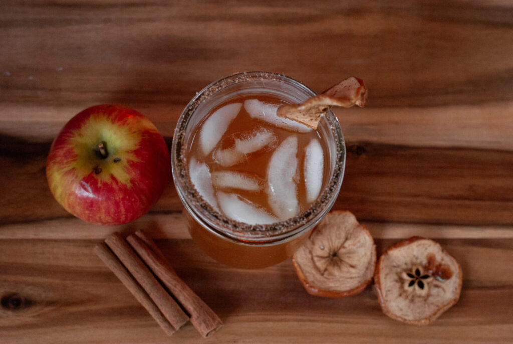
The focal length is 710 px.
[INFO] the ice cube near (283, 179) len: 4.5 cm.
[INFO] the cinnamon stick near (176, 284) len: 8.0 cm.
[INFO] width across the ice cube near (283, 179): 1.5 cm.
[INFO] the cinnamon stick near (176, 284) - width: 1.0 cm.
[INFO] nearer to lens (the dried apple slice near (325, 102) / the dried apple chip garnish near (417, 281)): The dried apple slice.
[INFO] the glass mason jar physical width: 9.0 cm.
